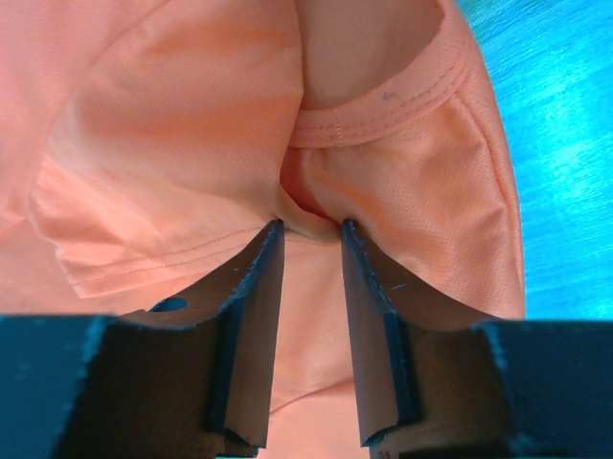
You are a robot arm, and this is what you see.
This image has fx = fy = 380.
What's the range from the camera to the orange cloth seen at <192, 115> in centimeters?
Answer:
15.0 cm.
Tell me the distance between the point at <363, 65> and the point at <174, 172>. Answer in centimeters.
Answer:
9.3 cm.
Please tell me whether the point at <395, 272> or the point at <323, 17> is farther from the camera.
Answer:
The point at <323, 17>.
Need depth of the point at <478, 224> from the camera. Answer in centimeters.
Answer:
15.1 cm.
